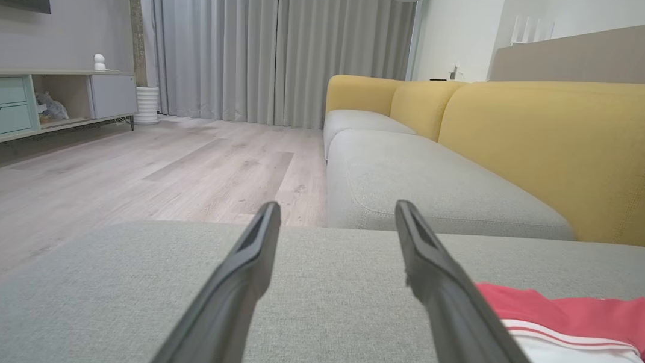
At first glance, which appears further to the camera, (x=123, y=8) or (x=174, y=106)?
(x=174, y=106)

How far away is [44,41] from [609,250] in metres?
3.08

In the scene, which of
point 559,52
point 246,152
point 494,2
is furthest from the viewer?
point 246,152

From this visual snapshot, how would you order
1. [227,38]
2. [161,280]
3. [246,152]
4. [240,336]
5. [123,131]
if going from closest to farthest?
[240,336] < [161,280] < [246,152] < [123,131] < [227,38]

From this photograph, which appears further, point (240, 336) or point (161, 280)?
point (161, 280)

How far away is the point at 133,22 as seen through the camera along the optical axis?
2.73m

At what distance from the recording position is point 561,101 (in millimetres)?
799

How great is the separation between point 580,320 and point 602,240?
1.833 feet

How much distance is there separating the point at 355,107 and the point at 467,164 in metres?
1.90

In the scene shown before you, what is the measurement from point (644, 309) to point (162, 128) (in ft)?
10.67

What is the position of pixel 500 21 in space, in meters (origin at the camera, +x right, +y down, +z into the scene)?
(1.014, -0.915, 1.612)

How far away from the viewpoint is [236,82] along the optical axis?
11.498 ft

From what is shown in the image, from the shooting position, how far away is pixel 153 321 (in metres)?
0.26

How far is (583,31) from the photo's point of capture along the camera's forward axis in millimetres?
1327

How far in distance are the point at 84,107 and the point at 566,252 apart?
2.77m

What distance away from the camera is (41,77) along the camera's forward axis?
2.06 m

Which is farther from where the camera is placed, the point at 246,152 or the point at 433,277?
the point at 246,152

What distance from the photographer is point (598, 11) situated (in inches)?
49.41

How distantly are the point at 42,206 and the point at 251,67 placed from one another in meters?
2.69

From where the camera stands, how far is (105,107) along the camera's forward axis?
7.365 feet

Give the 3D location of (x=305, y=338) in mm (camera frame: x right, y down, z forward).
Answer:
(-15, 132, 244)

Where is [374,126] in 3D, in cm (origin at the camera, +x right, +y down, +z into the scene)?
(31.5, -33.0, 176.4)

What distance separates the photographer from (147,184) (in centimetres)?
150.8
